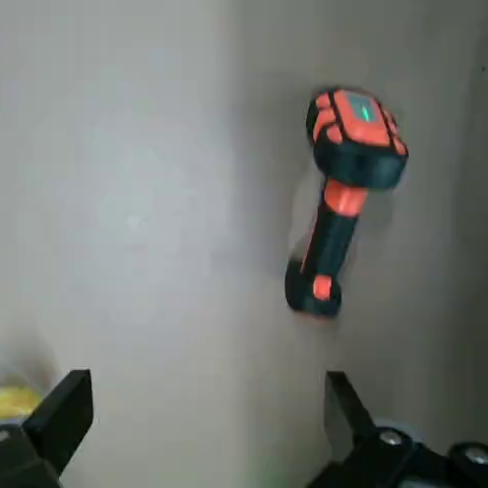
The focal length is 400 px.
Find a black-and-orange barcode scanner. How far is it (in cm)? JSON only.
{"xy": [359, 149], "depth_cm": 28.1}
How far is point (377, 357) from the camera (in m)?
0.46
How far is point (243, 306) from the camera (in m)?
0.43
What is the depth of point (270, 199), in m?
0.39
